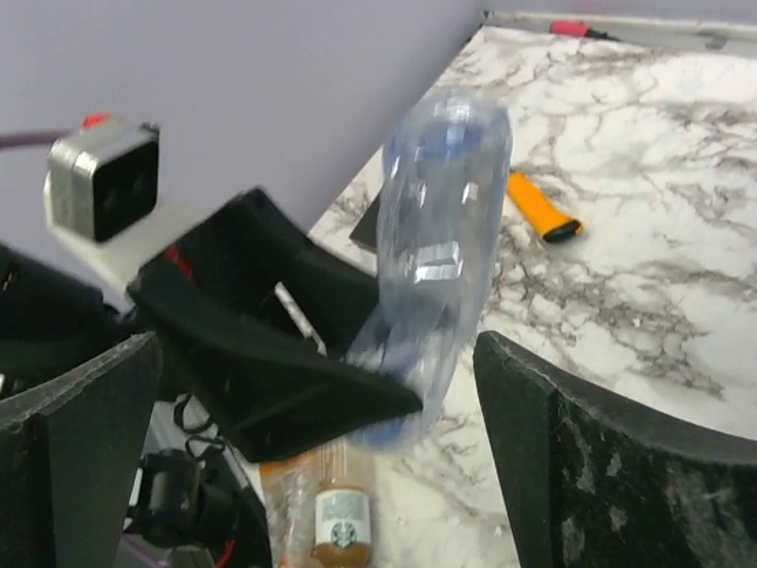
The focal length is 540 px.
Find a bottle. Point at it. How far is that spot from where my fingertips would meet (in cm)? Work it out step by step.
Where the fingertips would meet: pixel (314, 345), depth ≈ 14.9 cm
Bottle: pixel (342, 548), depth ≈ 48.9 cm
Forward = object depth − fingertip depth = 48.9 − 14.9 = 34.0 cm
Right of the fingertips ≈ 1.1 cm
Down from the fingertips ≈ 23.1 cm
Straight-line distance = √(forward² + right² + down²) = √(34.0² + 1.1² + 23.1²) = 41.1 cm
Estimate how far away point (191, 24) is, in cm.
65.3
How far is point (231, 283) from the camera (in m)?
0.258
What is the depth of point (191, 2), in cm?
64.3
